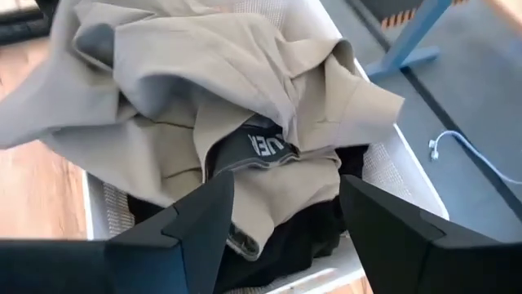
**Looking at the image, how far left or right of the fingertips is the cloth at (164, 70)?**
Left 81 mm

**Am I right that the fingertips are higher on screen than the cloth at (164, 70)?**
No

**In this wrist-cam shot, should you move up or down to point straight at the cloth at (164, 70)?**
Up

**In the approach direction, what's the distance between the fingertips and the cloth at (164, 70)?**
~104 mm

